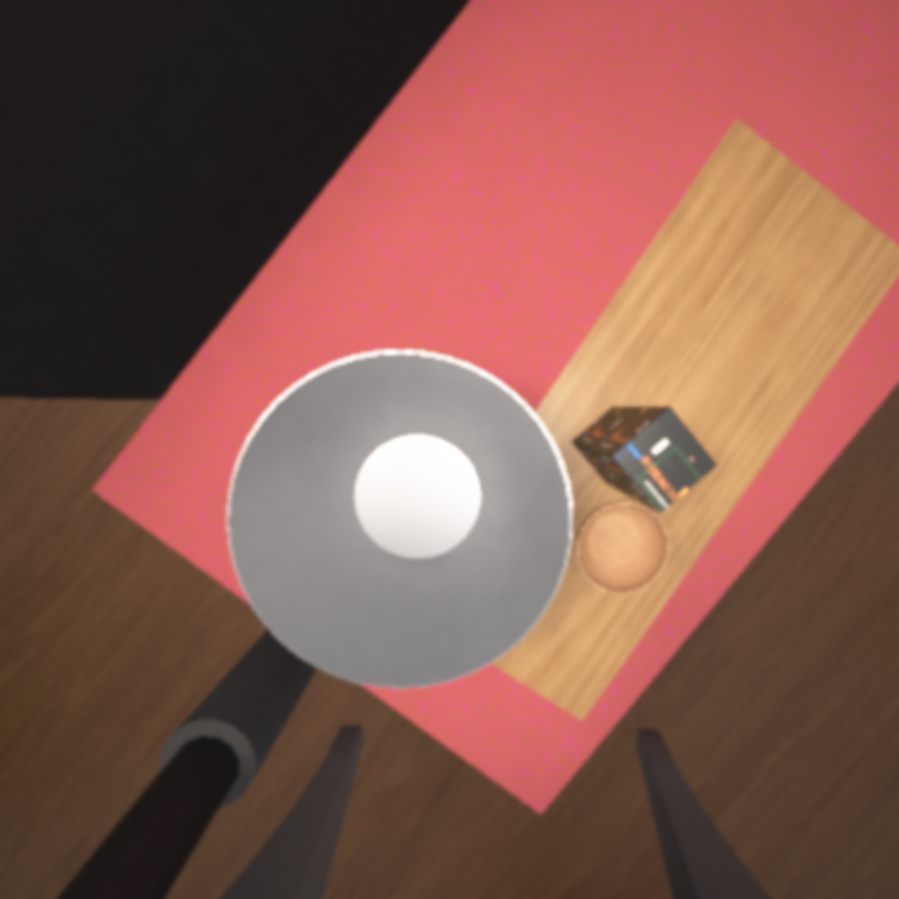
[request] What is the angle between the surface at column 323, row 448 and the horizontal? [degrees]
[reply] 58
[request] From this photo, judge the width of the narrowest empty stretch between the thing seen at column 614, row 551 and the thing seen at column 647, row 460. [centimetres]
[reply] 1.4
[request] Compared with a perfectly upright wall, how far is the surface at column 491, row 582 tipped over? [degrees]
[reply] 31
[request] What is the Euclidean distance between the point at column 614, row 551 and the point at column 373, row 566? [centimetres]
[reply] 23.3
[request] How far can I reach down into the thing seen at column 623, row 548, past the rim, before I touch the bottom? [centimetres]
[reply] 3.1
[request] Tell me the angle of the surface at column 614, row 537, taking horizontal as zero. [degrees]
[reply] 0
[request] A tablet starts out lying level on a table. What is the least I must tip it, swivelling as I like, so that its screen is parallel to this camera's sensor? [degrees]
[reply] 5
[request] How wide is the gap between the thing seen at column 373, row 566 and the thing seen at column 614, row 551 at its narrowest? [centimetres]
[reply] 6.5
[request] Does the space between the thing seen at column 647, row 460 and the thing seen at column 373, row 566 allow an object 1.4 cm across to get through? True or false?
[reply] true
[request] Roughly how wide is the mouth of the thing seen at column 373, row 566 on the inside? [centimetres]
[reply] 25.3
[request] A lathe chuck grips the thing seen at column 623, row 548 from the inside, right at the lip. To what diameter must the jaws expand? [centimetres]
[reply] 8.4
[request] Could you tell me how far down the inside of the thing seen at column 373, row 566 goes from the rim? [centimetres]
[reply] 11.7
